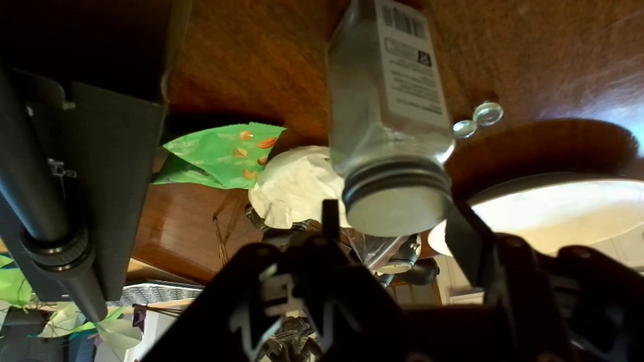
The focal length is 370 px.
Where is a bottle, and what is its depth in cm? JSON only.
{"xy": [359, 101], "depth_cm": 15.3}
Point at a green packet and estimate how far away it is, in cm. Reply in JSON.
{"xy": [221, 156], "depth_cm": 26.8}
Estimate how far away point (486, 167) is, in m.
0.332
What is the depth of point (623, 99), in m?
0.256
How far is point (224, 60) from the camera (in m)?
0.214
